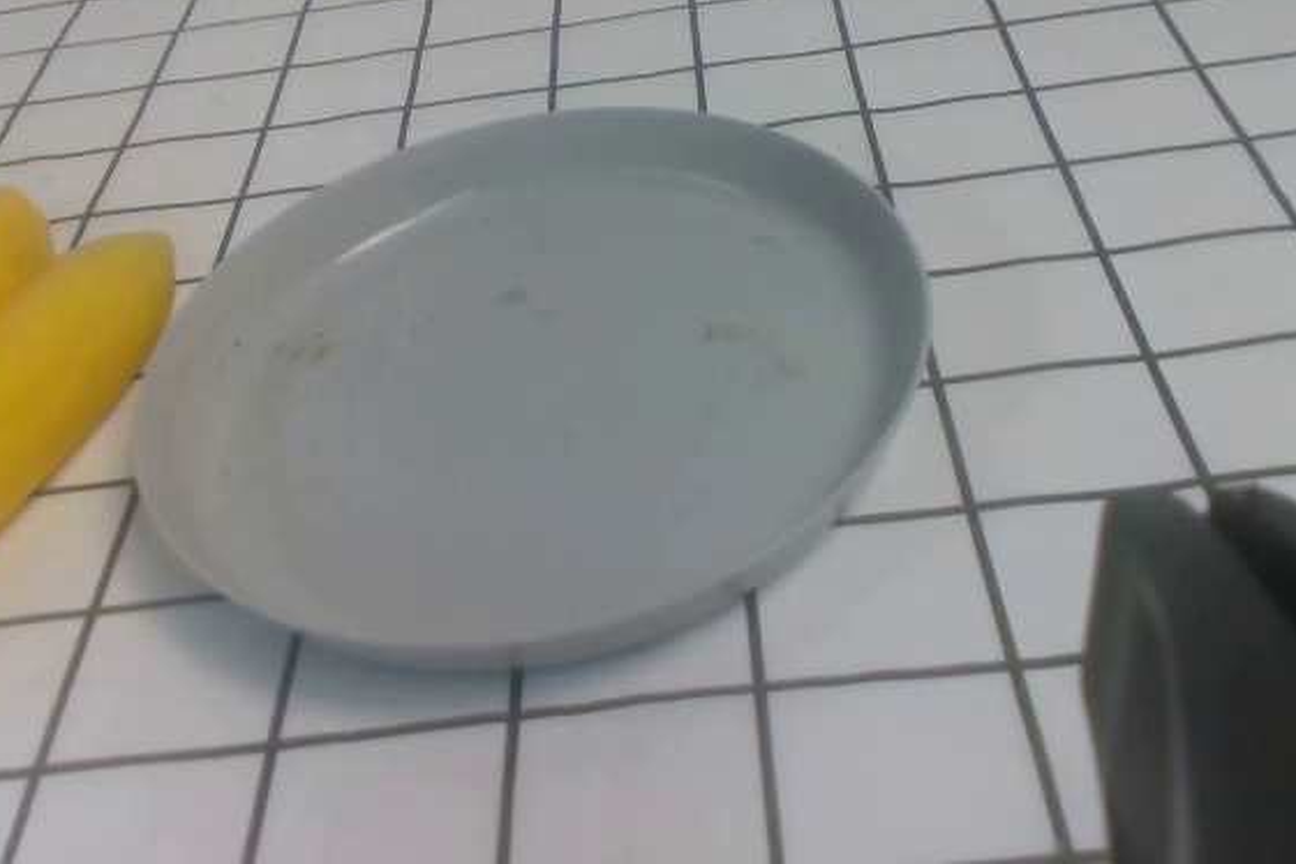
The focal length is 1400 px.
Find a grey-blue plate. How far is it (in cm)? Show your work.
Position in the image: (537, 393)
Endpoints: (133, 448), (929, 334)
Span in pixels = √((929 - 133)² + (448 - 334)²) = 804 px
Physical span ≈ 18.9 cm
Depth = focal length × physical span / span in pixels = 1400 × 18.9 / 804 = 32.9 cm
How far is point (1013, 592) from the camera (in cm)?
28.8
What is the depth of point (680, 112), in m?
0.418
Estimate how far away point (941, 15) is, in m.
0.479
